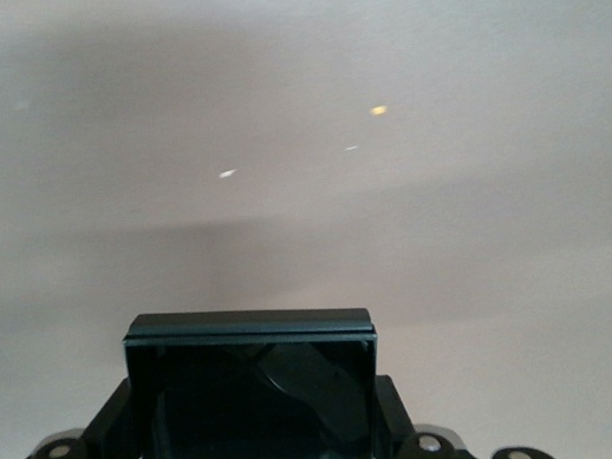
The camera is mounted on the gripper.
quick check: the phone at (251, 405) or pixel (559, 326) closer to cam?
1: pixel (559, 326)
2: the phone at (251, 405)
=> 2: the phone at (251, 405)
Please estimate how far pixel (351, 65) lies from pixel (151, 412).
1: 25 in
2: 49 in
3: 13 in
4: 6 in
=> 4: 6 in
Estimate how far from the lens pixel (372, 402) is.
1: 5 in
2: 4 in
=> 1: 5 in
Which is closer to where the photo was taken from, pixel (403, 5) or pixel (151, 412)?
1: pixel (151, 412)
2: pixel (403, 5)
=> 1: pixel (151, 412)
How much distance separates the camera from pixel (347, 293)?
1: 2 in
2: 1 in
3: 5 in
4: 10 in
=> 4: 10 in
